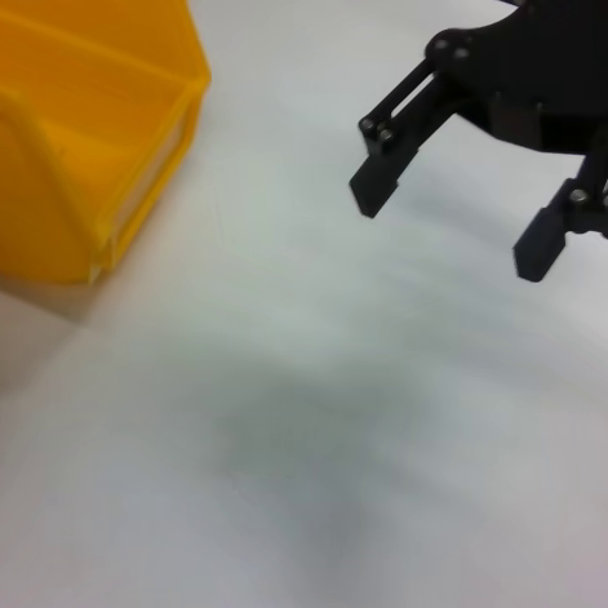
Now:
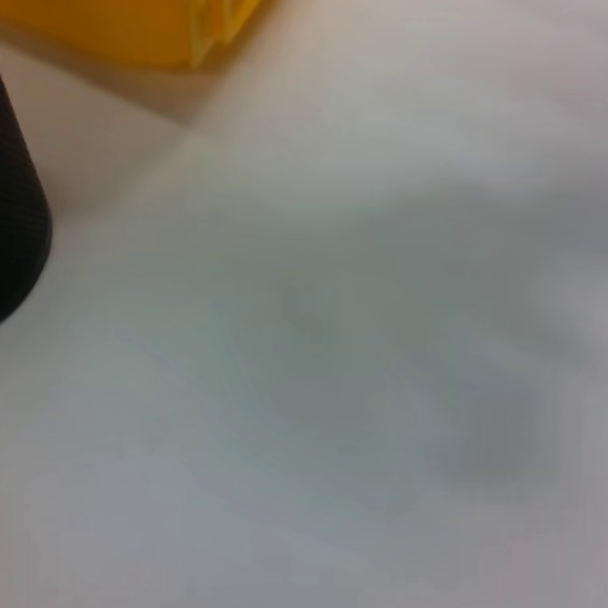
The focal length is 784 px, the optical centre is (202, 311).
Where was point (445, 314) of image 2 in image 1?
[274, 456]
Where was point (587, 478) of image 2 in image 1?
[375, 566]
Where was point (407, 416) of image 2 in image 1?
[254, 532]
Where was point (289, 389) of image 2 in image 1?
[170, 518]
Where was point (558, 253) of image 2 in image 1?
[344, 411]
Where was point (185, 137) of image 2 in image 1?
[79, 332]
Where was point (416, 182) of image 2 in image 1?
[247, 363]
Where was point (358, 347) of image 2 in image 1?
[216, 484]
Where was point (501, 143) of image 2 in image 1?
[301, 335]
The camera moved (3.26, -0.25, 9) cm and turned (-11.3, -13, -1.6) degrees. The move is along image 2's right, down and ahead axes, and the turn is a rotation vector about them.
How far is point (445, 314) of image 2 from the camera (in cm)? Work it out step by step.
Same point in image 1: (274, 456)
Lens distortion: small
With the camera's turn undone = (274, 456) rotated by (11.3, 13, 1.6) degrees = (456, 307)
Shift in x = 456 - 445 = 11 px
Pixels from centre = 456 - 202 = 254 px
Depth = (focal length * move right - pixels from centre * move ahead) / shift = (784 * 3.26 - 254 * 9) / 11 = (2555.84 - 2286) / 11 = 269.84 / 11 = 24.5 cm
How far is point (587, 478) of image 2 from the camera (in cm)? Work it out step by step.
Same point in image 1: (375, 566)
Lens distortion: small
With the camera's turn undone = (375, 566) rotated by (11.3, 13, 1.6) degrees = (557, 423)
Shift in y = 423 - 478 = -55 px
Pixels from centre = 423 - 311 = 112 px
Depth = (focal length * move down - pixels from centre * move ahead) / shift = (784 * (-0.25) - 112 * 9) / (-55) = (-196 - 1008) / (-55) = -1204 / (-55) = 21.9 cm
